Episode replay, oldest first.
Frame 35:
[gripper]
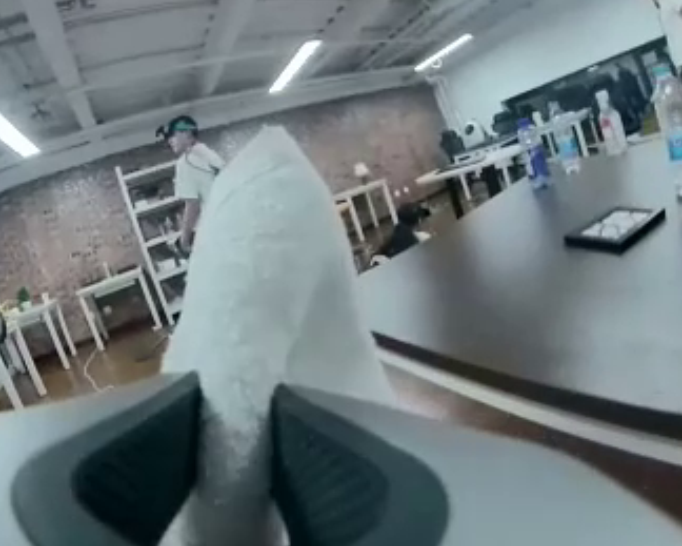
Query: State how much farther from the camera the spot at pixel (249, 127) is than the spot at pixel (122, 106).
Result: Roughly 1.12 m.
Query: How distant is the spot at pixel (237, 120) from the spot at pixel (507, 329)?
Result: Around 4.51 m.
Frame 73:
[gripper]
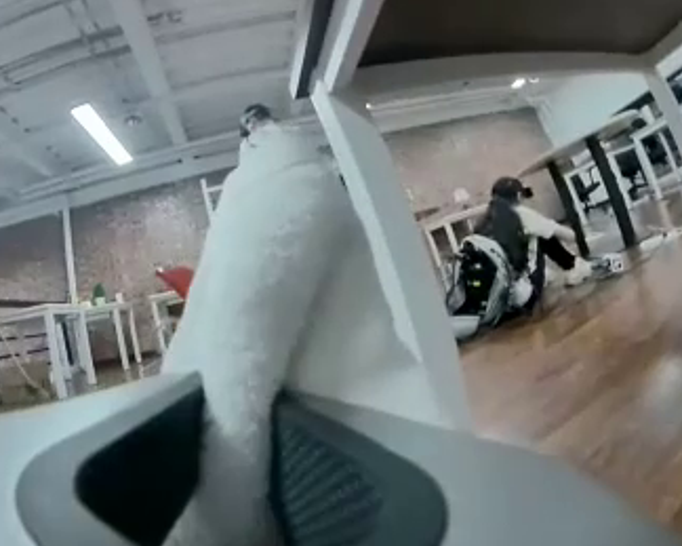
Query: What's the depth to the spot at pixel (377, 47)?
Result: Depth: 0.37 m.
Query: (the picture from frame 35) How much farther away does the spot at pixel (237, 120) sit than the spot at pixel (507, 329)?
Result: About 3.59 m.
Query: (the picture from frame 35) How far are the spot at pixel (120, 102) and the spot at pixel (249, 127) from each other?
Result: ~1.84 m
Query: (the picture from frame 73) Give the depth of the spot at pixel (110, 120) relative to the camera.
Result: Close to 2.81 m.
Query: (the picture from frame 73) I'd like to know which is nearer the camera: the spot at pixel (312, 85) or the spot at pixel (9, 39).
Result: Should be the spot at pixel (312, 85).
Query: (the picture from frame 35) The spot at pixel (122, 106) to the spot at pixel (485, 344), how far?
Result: I'd say 4.39 m.
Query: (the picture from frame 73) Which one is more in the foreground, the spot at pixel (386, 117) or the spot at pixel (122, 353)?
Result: The spot at pixel (122, 353), I think.
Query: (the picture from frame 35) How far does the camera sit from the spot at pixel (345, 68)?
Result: I'd say 4.43 m.
